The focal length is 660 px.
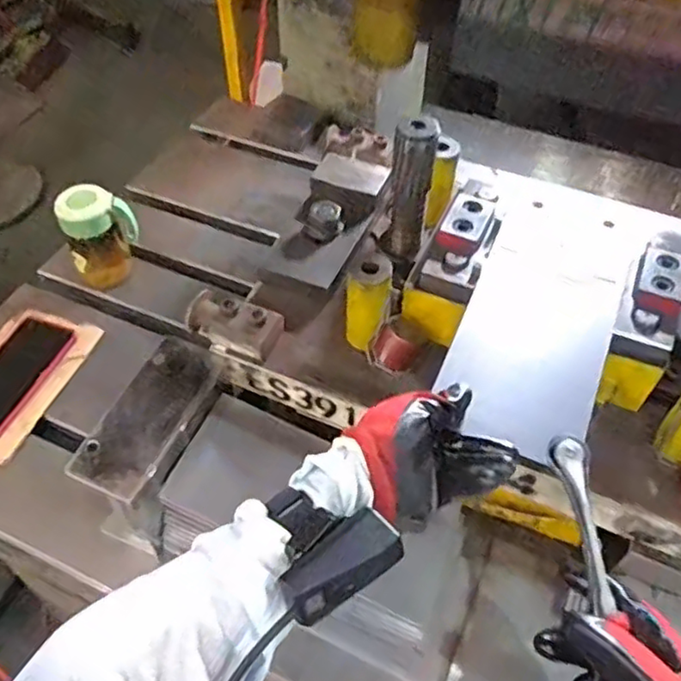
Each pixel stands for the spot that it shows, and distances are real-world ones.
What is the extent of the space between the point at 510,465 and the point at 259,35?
1.106m

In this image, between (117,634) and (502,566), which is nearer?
(117,634)

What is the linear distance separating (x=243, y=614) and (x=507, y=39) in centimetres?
38.7

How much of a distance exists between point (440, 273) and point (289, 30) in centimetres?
63.9

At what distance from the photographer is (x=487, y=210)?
0.638 metres

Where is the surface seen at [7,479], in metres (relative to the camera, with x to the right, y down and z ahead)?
(-0.364, 0.152, 0.716)

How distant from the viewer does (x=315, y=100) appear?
1.121 meters

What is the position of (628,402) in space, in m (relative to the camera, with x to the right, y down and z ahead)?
(0.261, 0.057, 0.595)

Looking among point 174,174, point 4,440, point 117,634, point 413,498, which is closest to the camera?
point 117,634

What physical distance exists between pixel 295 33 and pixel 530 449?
0.819 metres

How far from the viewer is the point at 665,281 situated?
57.8cm

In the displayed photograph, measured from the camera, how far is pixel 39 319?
0.832 metres

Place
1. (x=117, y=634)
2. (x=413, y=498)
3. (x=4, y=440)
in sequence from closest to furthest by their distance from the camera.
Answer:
(x=117, y=634) < (x=413, y=498) < (x=4, y=440)

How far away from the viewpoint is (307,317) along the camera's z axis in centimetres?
68.2

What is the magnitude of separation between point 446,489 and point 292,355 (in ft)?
0.846

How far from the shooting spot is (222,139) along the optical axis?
1109 mm

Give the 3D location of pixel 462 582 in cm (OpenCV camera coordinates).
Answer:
(11.8, 23.4, 63.3)

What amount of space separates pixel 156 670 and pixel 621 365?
0.451m

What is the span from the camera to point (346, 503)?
0.411 metres

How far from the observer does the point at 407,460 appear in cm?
44.8

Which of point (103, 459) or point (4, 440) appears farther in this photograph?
point (4, 440)

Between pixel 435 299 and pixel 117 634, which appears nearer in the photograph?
pixel 117 634

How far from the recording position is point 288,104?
109.0cm
